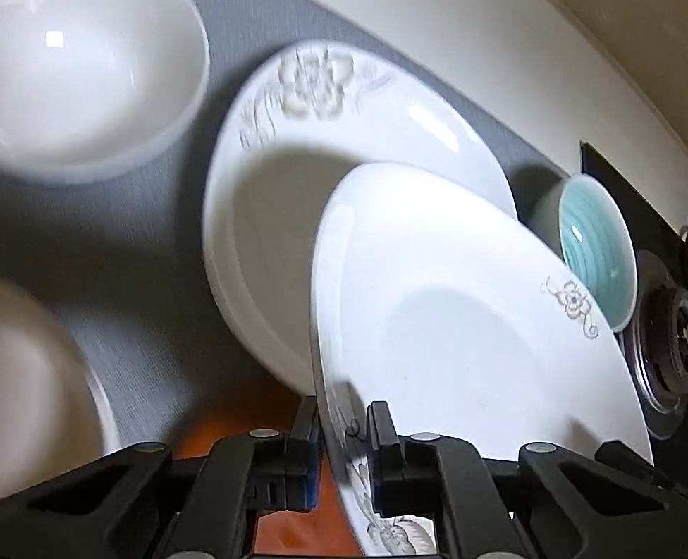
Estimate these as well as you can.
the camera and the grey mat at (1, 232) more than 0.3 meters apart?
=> nope
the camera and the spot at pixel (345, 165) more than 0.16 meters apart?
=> yep
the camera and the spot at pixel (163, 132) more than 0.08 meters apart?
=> yep
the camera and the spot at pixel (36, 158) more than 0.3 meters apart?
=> nope
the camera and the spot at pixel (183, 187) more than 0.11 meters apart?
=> yep
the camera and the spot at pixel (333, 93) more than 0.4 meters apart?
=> nope
